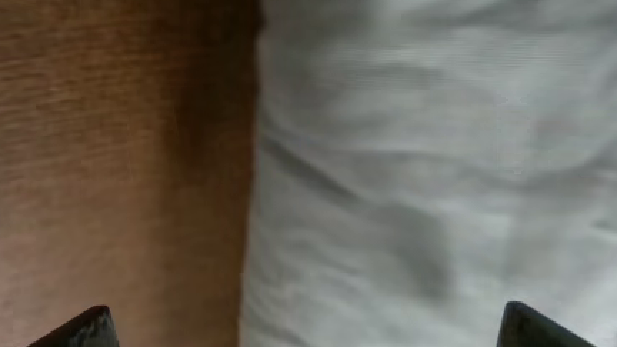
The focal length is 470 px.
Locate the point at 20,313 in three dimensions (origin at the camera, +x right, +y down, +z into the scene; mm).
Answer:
(-76, 37, 122)

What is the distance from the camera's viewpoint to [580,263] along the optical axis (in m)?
0.182

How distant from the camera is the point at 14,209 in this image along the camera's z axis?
0.112m

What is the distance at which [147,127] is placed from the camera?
0.370 feet

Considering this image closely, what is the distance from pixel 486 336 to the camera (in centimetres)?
17.7

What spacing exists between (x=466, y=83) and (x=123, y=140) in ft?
0.310

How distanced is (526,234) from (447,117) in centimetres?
6.1

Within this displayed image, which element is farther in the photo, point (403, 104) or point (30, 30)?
point (403, 104)

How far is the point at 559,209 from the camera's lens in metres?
0.166

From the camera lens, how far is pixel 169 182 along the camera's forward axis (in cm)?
12.0

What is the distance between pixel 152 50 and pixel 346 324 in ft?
0.341

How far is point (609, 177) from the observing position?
0.549 ft

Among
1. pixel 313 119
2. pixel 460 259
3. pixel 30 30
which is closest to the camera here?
pixel 30 30

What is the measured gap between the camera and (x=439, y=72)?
0.424ft

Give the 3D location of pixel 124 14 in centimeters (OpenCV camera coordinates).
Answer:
(-4.1, -3.5, 10.2)

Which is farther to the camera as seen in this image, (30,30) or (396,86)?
(396,86)

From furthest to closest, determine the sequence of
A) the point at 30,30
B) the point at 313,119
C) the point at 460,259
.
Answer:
the point at 460,259
the point at 313,119
the point at 30,30

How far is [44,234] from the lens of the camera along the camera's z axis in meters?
0.116

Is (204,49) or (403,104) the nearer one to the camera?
(204,49)

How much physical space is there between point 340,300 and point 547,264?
0.279 ft

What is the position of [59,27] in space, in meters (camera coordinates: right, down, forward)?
(-0.054, -0.031, 0.099)

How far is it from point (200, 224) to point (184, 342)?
40 millimetres

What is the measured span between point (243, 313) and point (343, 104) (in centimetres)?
7.0
